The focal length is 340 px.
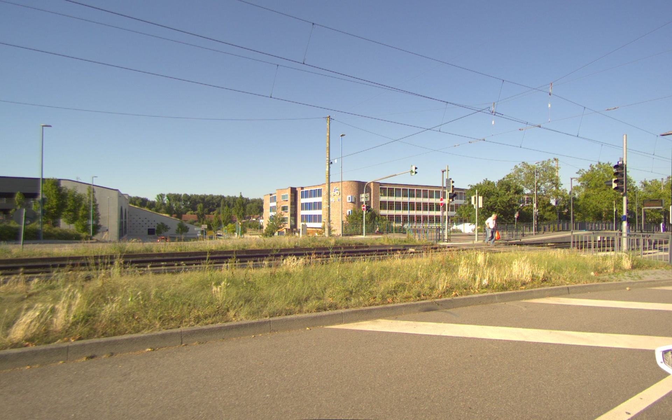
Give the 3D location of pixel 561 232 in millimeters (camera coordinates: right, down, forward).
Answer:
(16655, 1438, 25794)

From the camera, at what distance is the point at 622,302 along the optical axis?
6060 millimetres

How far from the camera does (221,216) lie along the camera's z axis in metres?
49.0

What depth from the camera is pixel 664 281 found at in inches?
321

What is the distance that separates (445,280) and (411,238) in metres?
12.4

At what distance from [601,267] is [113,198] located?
91.4 m

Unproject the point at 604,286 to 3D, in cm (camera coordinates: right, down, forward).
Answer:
(570, 153, 739)

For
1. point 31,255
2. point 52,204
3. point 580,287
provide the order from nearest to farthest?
point 580,287 < point 31,255 < point 52,204

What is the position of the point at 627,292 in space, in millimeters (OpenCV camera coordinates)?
(5743, 1525, 6864)

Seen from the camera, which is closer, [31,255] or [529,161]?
[31,255]

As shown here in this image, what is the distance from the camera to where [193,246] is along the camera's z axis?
41.6ft

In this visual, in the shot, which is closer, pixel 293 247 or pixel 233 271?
pixel 233 271

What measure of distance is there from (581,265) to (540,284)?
2.60m

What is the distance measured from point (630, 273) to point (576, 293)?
3.10 m

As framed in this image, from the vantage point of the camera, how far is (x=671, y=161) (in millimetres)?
12589

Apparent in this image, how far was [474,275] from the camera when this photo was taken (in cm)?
657

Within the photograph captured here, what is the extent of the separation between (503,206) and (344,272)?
172 ft

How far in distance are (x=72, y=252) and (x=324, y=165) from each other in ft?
85.8

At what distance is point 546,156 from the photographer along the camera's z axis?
54.2 meters

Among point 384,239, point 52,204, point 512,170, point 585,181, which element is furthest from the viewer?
point 585,181

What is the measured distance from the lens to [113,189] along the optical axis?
79106 millimetres

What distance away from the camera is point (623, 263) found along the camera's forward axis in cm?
950

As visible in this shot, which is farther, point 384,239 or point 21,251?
point 384,239
